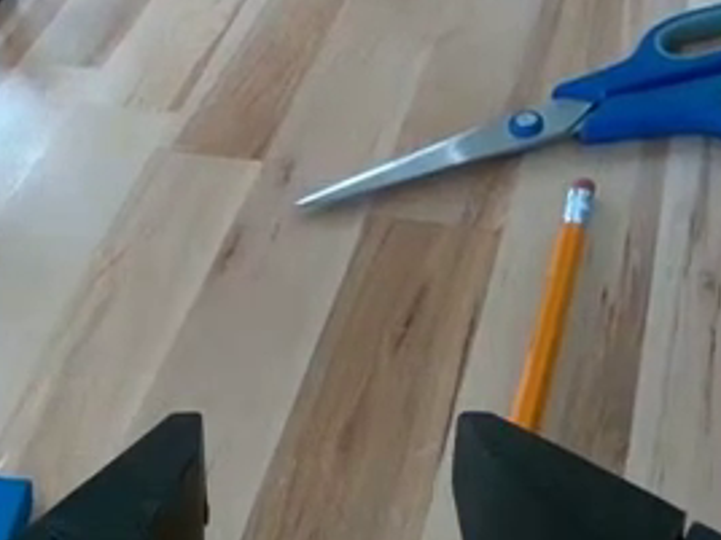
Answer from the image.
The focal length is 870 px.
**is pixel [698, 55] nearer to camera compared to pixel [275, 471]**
No.

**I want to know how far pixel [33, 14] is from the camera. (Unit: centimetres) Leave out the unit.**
40.0

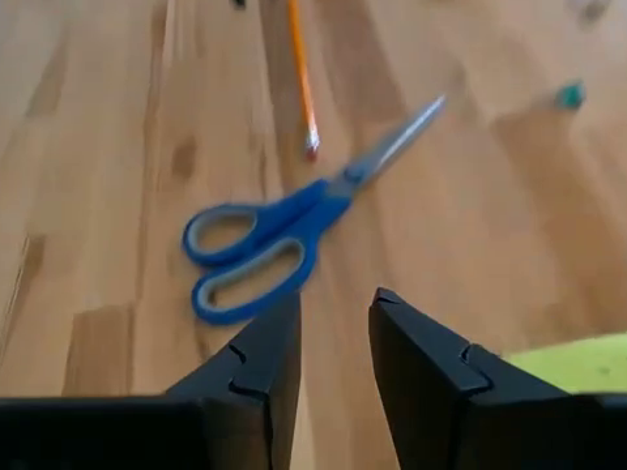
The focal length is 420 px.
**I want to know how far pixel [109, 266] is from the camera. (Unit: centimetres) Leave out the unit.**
25.6

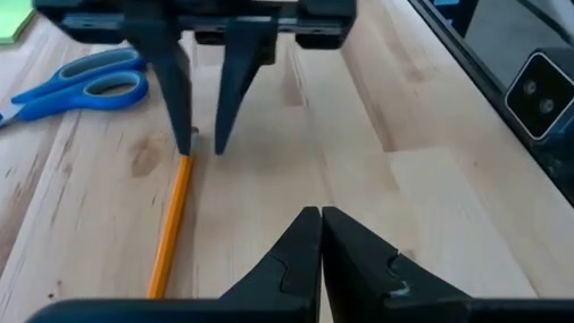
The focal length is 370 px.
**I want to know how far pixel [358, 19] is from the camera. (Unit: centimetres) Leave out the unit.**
36.2

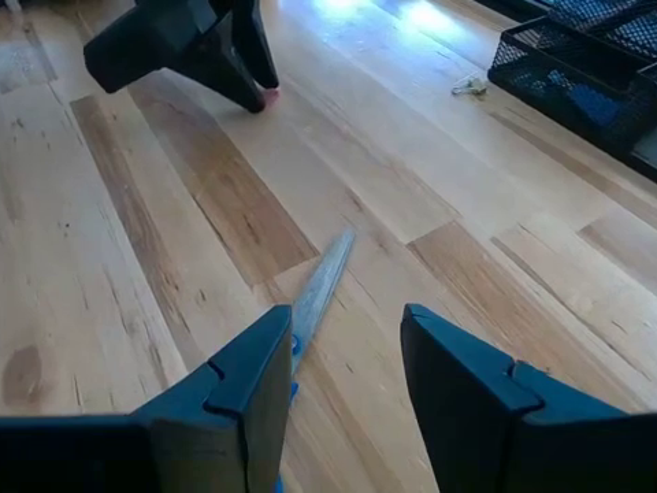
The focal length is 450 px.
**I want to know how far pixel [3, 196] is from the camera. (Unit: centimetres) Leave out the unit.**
26.8

